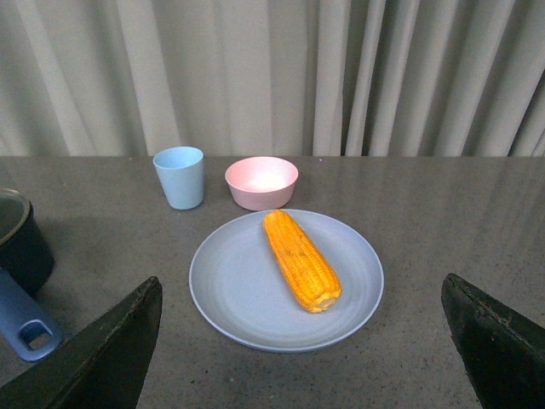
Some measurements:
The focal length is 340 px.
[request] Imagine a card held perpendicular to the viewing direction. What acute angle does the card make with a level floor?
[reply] 57°.
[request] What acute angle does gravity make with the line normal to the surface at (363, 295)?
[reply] 29°.
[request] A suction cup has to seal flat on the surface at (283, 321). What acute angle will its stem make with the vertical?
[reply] 2°.
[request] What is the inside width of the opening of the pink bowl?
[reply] 11 centimetres.
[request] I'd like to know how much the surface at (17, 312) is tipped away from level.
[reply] 7°.
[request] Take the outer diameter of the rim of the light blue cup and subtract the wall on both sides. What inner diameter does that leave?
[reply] 7 centimetres.
